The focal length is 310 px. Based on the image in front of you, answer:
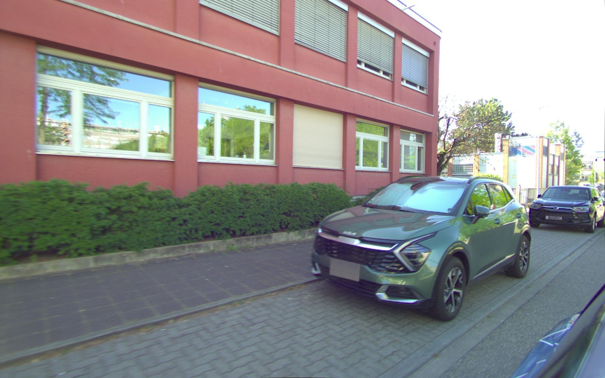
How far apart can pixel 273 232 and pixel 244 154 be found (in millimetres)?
2739

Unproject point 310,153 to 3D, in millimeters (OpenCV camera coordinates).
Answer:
(403, -1016, 10257)

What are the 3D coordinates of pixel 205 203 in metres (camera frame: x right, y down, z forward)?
(-1.78, 0.34, 6.01)

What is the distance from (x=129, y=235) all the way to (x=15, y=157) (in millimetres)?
2491

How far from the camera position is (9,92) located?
17.6 feet

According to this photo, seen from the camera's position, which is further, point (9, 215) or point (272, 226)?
point (272, 226)

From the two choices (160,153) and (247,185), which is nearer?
(247,185)

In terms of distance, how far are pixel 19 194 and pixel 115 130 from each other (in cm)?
767

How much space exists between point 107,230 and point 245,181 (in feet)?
13.0

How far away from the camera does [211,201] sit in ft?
20.0

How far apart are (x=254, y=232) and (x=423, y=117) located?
1073 cm

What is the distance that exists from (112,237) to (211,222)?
1.67 metres

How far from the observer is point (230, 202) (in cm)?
632

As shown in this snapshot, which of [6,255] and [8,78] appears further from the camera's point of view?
[8,78]

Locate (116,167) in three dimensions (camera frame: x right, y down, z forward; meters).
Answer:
(-3.82, -0.37, 6.55)

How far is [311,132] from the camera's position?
33.6 ft

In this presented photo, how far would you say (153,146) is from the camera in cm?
820

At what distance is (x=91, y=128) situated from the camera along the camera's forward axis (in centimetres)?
1094

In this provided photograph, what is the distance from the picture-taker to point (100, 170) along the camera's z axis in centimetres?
638

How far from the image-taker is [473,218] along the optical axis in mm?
3977

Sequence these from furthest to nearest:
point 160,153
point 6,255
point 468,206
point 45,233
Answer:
point 160,153 > point 6,255 > point 45,233 > point 468,206

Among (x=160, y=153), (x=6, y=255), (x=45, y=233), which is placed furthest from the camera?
(x=160, y=153)

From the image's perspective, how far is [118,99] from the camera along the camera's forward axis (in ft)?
22.0
